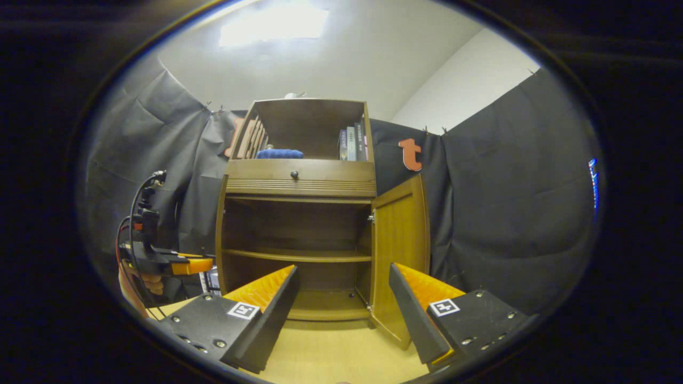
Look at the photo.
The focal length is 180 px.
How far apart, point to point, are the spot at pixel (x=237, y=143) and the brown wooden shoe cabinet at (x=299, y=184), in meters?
0.354 m or so.
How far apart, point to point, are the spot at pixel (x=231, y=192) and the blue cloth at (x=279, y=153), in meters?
0.239 m or so.
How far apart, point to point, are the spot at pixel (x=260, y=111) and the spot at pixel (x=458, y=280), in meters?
1.715 m or so.
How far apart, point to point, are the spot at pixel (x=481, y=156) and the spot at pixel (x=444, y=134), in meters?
0.494 m or so.
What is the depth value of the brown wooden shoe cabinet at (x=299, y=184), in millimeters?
About 552 mm.
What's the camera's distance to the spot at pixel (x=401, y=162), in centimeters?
The depth is 110.3 cm.
